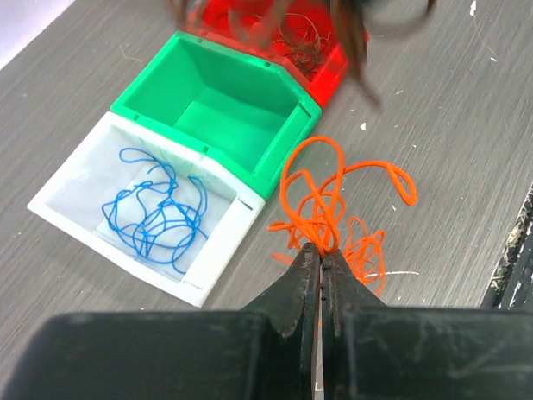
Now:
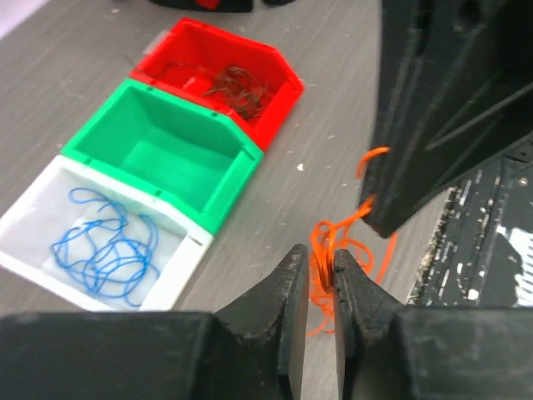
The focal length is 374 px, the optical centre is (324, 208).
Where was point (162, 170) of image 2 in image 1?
[214, 132]
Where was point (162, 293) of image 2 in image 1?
[209, 259]
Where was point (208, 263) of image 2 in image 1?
[259, 229]
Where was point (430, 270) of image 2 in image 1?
[520, 247]
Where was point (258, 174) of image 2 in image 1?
[315, 134]
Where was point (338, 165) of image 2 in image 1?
[407, 124]
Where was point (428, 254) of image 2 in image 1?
[516, 228]
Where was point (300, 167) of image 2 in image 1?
[363, 126]
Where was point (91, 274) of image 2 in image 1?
[140, 237]
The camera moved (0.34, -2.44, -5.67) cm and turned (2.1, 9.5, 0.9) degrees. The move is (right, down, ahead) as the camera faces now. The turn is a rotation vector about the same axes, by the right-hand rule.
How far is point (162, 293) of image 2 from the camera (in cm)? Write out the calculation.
Match in image 1: (209, 259)
Lens distortion: small
Without the rotation = (209, 259) rotated by (-2.1, -9.5, -0.9) degrees = (137, 280)
Disparity in x = 137 - 162 = -25 px
Pixels from centre = 137 - 324 = -187 px
Depth = (focal length × move right - pixels from centre × move ahead) / disparity = (374 × 0.34 - (-187) × (-5.67)) / (-25) = (127.16 - 1060.29) / (-25) = -933.13 / (-25) = 37.3 cm
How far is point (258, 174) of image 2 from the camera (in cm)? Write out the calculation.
Match in image 1: (315, 134)
Lens distortion: small
Without the rotation = (315, 134) rotated by (-2.1, -9.5, -0.9) degrees = (251, 148)
Disparity in y = 148 - 174 = -26 px
Pixels from centre = 148 - 208 = -60 px
Depth = (focal length × move down - pixels from centre × move ahead) / disparity = (374 × (-2.44) - (-60) × (-5.67)) / (-26) = (-912.56 - 340.2) / (-26) = -1252.76 / (-26) = 48.2 cm
